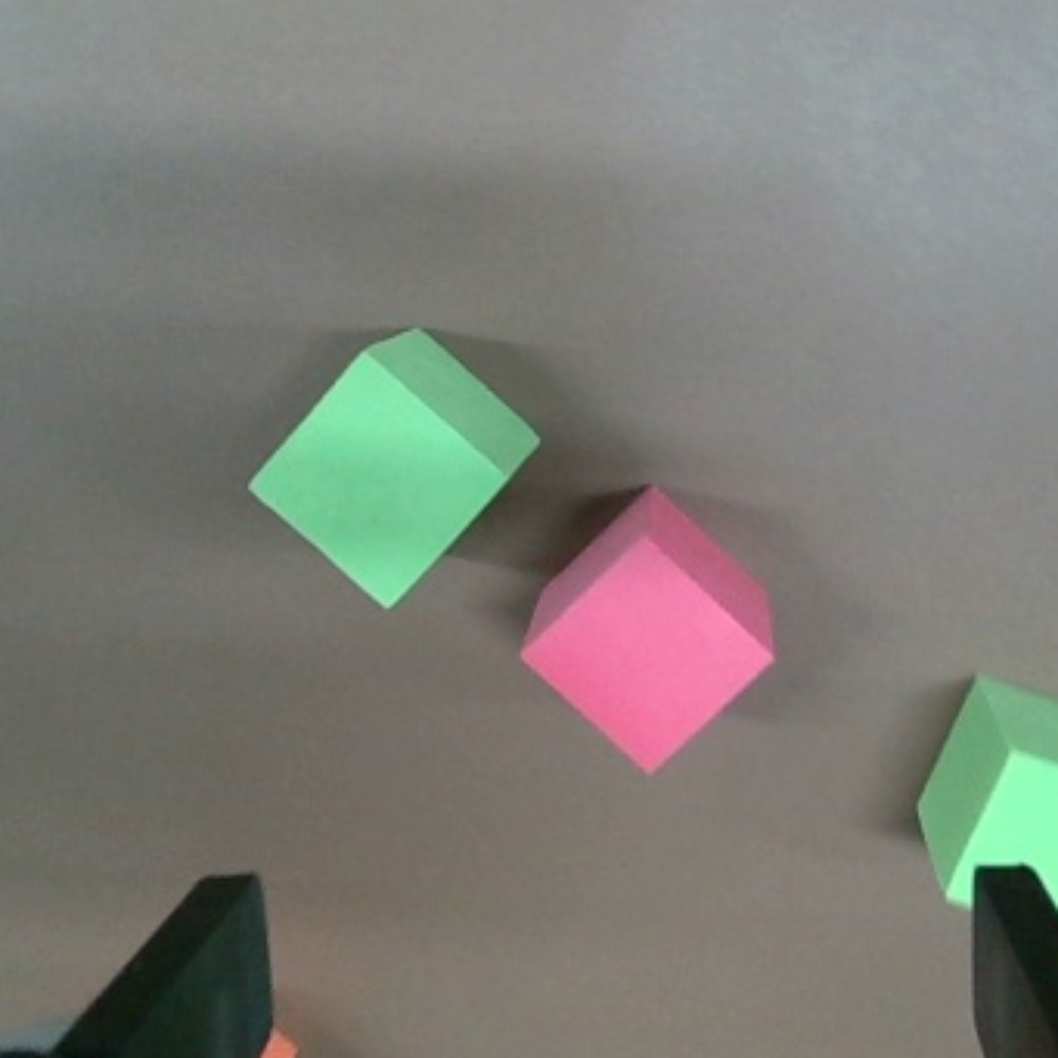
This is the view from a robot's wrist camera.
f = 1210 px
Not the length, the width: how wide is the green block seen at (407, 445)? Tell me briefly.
Close to 8 cm.

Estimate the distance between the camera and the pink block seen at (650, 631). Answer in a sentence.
The camera is 38 cm from the pink block seen at (650, 631).

